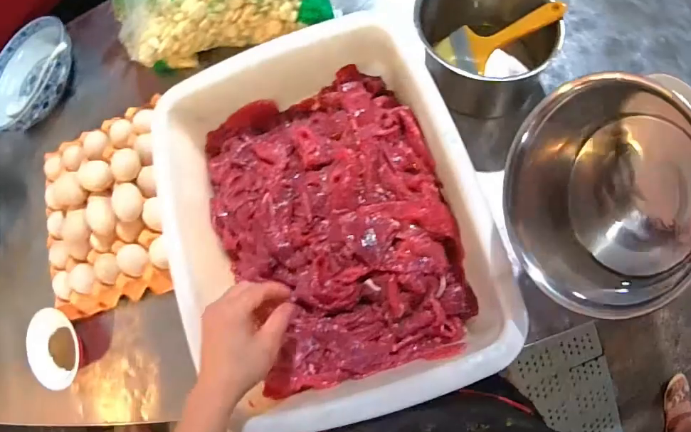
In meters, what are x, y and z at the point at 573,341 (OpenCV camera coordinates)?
(0.643, 0.362, 1.088)

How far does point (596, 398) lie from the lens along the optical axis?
3.412 feet

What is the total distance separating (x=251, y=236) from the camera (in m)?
0.510

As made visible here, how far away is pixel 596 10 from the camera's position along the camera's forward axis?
54.3cm

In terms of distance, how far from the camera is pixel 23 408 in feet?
1.878

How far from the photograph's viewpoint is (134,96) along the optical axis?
65.7 cm

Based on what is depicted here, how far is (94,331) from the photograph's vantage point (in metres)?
0.568

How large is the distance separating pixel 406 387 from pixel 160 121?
0.391 metres

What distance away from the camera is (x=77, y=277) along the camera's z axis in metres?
0.528

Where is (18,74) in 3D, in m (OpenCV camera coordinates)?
(-0.689, -0.289, 0.692)

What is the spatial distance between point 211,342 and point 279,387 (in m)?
0.121

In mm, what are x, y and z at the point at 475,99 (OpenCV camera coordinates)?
(169, -152, 540)

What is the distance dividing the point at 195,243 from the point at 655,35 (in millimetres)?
730

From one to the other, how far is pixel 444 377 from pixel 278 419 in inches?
6.17

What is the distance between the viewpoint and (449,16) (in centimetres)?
49.4

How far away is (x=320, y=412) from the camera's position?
1.211 ft
